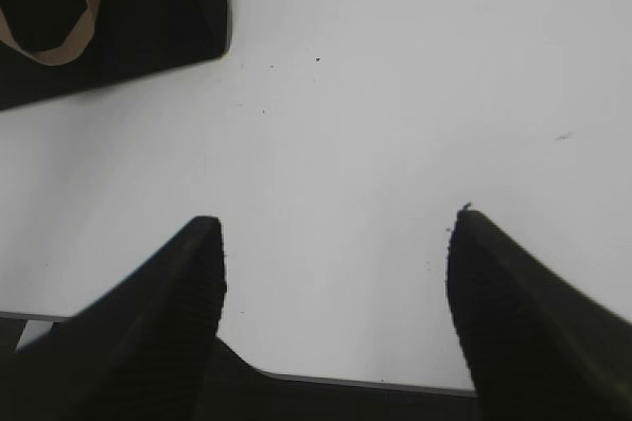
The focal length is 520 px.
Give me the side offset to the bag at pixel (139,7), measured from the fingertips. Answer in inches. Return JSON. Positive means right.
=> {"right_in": -6.4}
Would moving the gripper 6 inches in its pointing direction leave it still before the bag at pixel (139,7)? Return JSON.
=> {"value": true}
